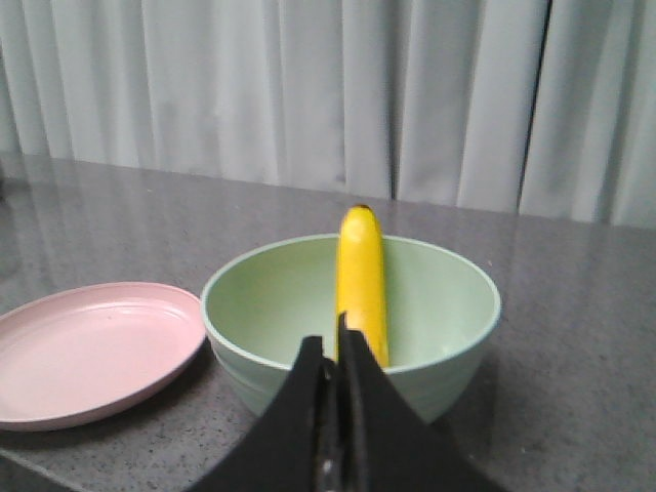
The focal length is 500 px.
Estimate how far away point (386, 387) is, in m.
0.09
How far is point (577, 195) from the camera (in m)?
0.73
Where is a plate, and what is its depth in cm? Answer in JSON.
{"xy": [89, 351], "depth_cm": 44.8}
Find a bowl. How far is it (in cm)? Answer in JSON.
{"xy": [270, 299], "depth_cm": 41.2}
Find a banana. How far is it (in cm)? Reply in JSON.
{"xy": [361, 276], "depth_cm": 39.0}
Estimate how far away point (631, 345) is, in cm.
44.8
